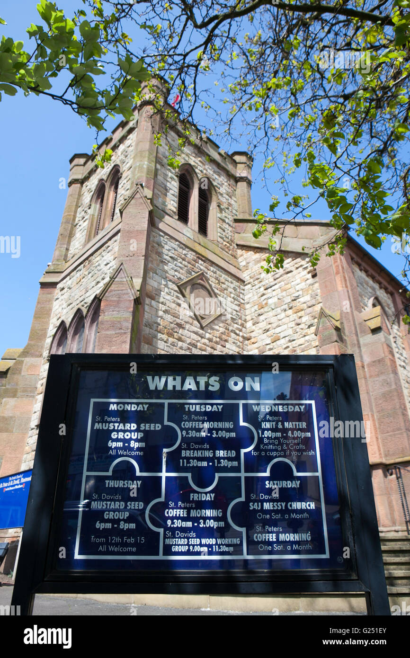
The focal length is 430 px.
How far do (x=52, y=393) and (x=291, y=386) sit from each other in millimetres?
1405

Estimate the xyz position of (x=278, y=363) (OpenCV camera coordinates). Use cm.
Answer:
(44, 21, 257)

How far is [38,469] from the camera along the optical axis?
7.50ft

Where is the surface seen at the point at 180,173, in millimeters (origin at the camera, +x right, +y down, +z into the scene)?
(-799, -4986, 13672)

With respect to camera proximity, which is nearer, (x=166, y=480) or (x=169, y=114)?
(x=166, y=480)

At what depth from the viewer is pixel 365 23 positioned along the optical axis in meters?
8.05

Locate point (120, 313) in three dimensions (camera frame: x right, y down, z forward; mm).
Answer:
(-1641, -306, 8211)

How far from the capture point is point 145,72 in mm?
3988

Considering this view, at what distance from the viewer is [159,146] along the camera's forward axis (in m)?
12.9

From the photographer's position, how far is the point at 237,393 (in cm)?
254

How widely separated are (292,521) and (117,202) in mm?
11706

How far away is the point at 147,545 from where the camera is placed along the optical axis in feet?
7.23

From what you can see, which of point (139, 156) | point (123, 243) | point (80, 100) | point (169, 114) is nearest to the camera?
point (80, 100)

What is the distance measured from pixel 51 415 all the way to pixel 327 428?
159 cm

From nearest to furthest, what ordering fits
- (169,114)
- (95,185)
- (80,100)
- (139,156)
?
1. (80,100)
2. (169,114)
3. (139,156)
4. (95,185)

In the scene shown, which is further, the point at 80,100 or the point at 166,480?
the point at 80,100

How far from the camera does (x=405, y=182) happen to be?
6910 mm

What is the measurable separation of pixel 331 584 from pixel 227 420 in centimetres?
96

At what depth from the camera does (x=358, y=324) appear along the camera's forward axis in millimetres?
10117

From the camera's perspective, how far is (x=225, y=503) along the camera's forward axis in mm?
2307

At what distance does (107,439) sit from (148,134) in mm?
11934

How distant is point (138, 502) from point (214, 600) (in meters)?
4.94

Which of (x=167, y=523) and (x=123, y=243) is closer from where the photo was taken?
(x=167, y=523)
